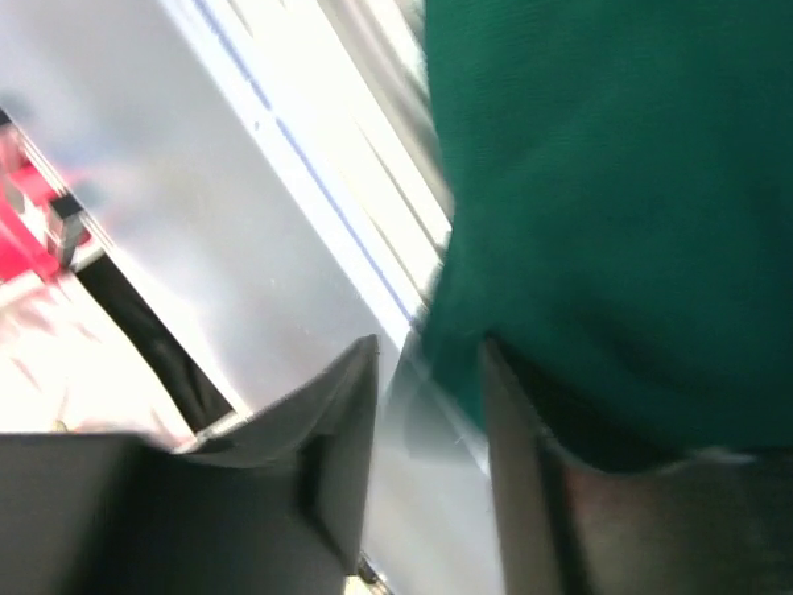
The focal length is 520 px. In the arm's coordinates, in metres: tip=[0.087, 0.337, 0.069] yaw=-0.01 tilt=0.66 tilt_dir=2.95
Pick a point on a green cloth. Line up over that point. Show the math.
Green cloth: pixel (640, 114)
Where the gripper would land: (452, 323)
Error right in the picture ~ 0.029 m
Error up in the picture ~ 0.064 m
Picture right, in the arm's axes = (cos(yaw), sin(yaw)) = (cos(-0.01), sin(-0.01)) = (1.000, -0.010)
Picture up, in the arm's axes = (-sin(yaw), cos(yaw)) = (0.010, 1.000)
Move = error right * picture right + error up * picture up = 0.029 * (1.000, -0.010) + 0.064 * (0.010, 1.000) = (0.030, 0.064) m
New position = tip + move = (0.087, 0.337) + (0.030, 0.064) = (0.117, 0.401) m
Distance to move = sqrt(0.030**2 + 0.064**2) = 0.071 m
Lined up already (within 0.02 m)? 0.071 >= 0.02, so no
